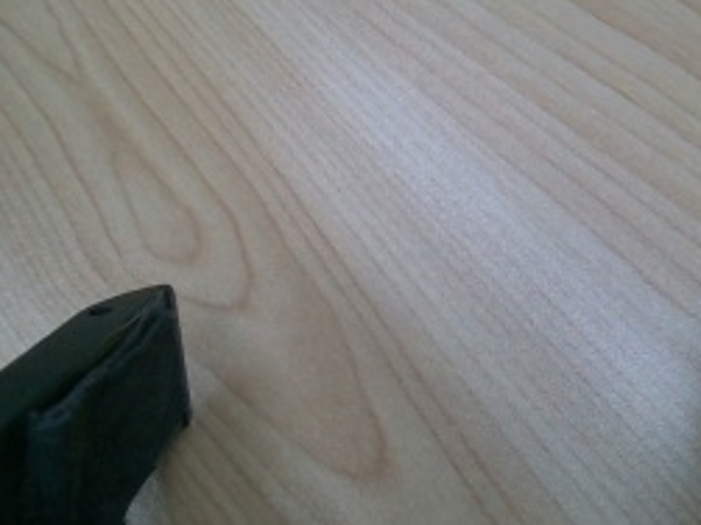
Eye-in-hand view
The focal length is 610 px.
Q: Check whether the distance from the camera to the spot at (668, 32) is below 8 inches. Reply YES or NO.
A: YES
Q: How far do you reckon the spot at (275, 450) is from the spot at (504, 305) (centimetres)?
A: 4.4
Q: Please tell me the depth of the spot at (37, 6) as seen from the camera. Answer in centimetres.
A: 14.6
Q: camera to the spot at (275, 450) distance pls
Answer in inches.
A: 3.7
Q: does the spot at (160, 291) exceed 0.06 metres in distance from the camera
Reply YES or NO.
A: YES
